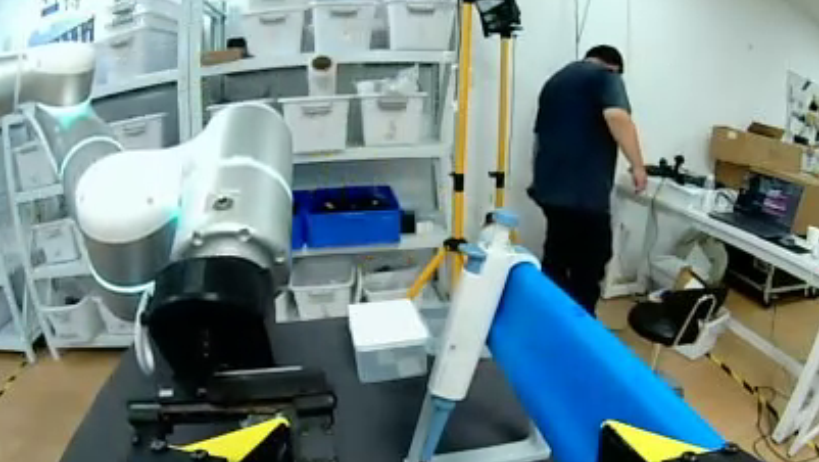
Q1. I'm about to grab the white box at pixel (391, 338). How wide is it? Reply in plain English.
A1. A gripper closing on the white box at pixel (391, 338) needs an opening of about 10.5 cm.

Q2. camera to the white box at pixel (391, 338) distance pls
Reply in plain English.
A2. The distance between the lens and the white box at pixel (391, 338) is 59.2 cm.

